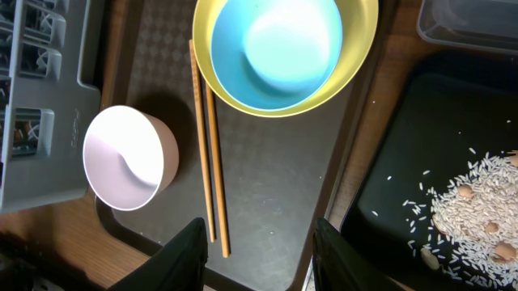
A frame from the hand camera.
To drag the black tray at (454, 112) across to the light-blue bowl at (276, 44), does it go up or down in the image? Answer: up
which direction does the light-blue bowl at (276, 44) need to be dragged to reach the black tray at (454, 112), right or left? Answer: right
